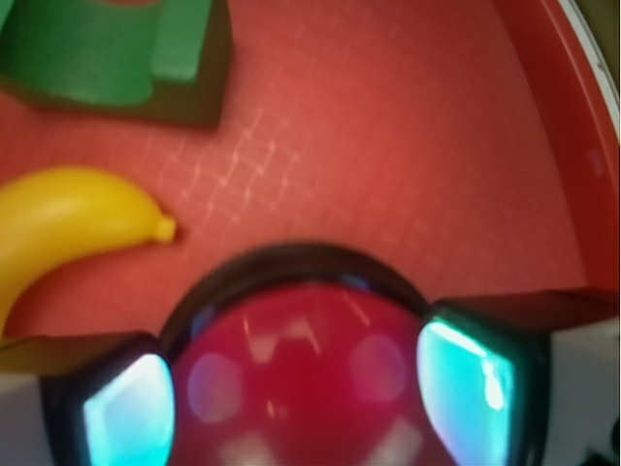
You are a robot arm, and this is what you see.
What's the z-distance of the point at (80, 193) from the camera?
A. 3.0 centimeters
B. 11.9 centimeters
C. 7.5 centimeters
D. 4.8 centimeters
C. 7.5 centimeters
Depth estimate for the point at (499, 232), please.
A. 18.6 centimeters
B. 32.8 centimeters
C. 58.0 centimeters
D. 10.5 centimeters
D. 10.5 centimeters
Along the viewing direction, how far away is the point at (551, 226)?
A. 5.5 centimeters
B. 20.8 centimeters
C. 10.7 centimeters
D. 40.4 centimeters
C. 10.7 centimeters
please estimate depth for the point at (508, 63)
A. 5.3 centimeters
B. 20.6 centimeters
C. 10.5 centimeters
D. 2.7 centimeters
C. 10.5 centimeters
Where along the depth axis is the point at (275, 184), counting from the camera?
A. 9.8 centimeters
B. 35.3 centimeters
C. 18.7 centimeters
A. 9.8 centimeters
